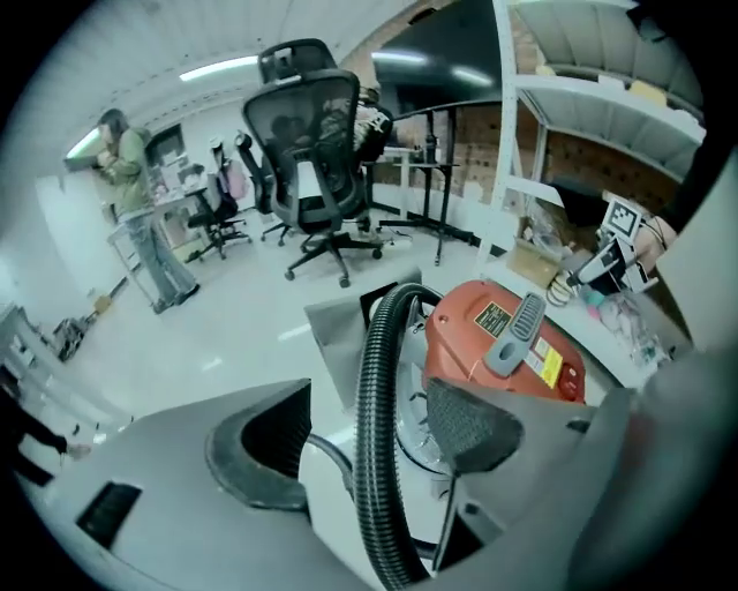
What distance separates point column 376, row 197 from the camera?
Maybe 237.2 cm.

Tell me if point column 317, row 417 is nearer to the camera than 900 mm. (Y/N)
Y

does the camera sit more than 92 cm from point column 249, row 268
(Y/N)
Y

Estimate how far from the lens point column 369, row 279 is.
It's 104.9 cm away.

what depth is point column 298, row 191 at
It's 69.8 cm away.

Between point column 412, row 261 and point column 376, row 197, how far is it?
Around 168.4 cm, point to point.

